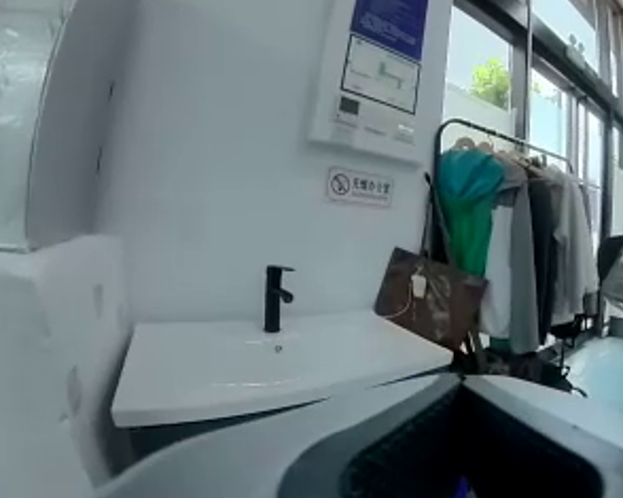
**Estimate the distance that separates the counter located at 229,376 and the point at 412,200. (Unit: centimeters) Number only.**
82.1

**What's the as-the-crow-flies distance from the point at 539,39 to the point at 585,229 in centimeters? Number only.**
155.6

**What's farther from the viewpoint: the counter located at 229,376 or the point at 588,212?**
point at 588,212

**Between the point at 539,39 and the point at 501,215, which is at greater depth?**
point at 539,39

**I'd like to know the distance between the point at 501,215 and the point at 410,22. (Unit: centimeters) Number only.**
80.7

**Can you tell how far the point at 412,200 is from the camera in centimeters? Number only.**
112.1

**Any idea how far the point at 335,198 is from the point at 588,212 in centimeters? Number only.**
109.4

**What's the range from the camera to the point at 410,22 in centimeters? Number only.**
99.0

